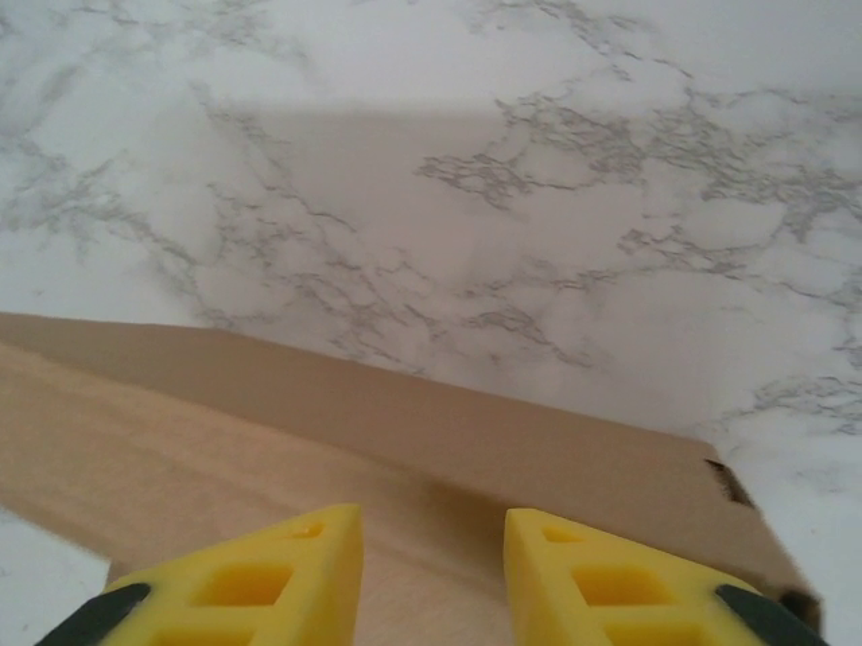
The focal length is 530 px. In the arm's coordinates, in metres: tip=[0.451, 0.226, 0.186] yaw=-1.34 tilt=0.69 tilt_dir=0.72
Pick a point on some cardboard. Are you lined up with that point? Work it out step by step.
Cardboard: pixel (159, 443)
Going straight down, the gripper lands at: (466, 515)
Offset right in the image ≈ -0.082 m
Offset up in the image ≈ 0.012 m
Image right, in the arm's axes = (cos(yaw), sin(yaw)) = (cos(-1.34), sin(-1.34)) = (0.229, -0.973)
Image up, in the arm's axes = (-sin(yaw), cos(yaw)) = (0.973, 0.229)
Move = offset right × image right + offset up × image up = -0.082 × (0.229, -0.973) + 0.012 × (0.973, 0.229) = (-0.007, 0.083) m
New position = tip + move = (0.451, 0.226) + (-0.007, 0.083) = (0.444, 0.309) m
Distance to move = √((-0.007)² + 0.083²) = 0.083 m
Lined up (within 0.02 m)? 0.083 ≥ 0.02, so no
